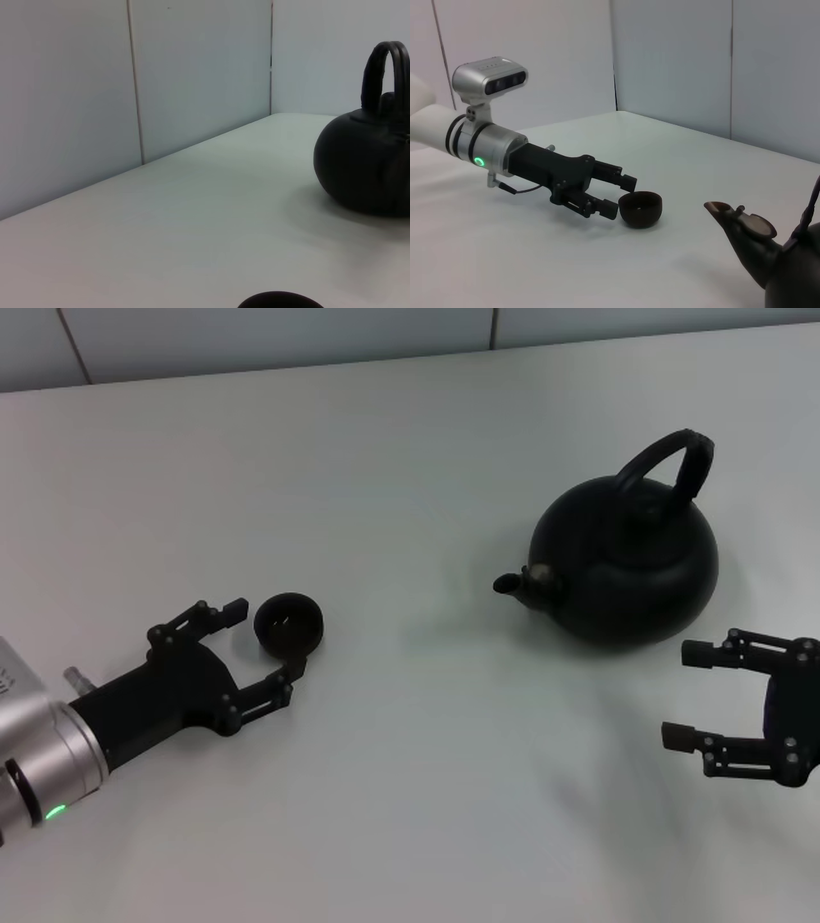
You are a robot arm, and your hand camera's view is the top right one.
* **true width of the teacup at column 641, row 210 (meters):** 0.049
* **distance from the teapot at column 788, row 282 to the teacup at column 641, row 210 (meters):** 0.231
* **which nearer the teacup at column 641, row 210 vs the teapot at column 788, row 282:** teapot
